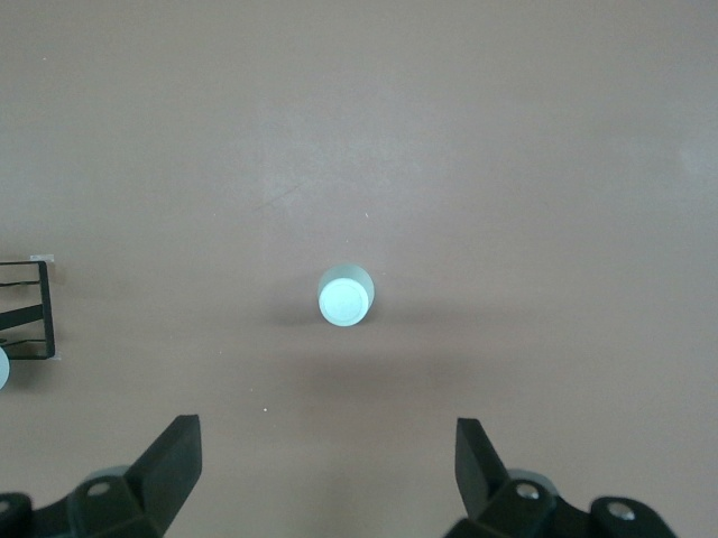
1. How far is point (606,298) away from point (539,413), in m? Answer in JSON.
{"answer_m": 0.180}
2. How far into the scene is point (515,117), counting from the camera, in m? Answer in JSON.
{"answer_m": 0.553}
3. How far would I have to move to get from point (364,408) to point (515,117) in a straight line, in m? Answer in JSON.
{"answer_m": 0.433}
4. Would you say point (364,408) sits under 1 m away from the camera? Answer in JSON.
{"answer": true}
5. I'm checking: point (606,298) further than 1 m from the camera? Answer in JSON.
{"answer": false}
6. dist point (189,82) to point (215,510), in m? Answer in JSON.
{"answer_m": 0.580}
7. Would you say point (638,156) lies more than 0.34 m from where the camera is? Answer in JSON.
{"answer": true}
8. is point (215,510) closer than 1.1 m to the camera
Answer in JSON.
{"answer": true}
